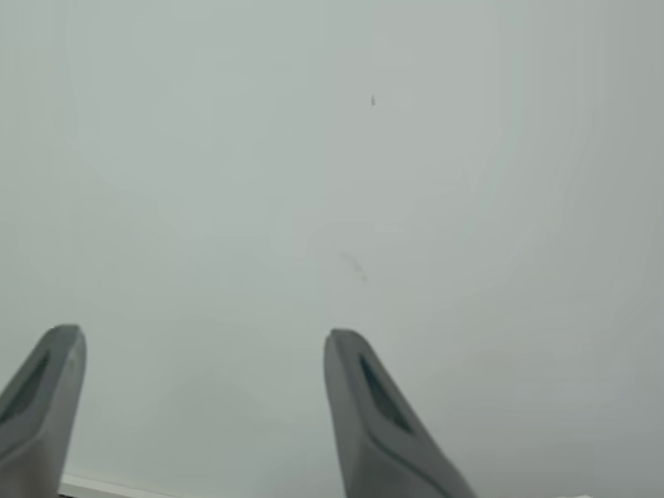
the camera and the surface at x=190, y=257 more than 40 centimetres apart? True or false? true
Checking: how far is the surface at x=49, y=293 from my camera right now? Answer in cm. 63.6 centimetres
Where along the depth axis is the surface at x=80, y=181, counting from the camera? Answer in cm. 59.4 centimetres
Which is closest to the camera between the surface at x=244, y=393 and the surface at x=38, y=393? the surface at x=38, y=393
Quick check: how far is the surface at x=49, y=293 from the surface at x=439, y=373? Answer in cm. 43.3 centimetres
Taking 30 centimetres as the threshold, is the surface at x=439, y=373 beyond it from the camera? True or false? true
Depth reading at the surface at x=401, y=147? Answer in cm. 58.7 centimetres
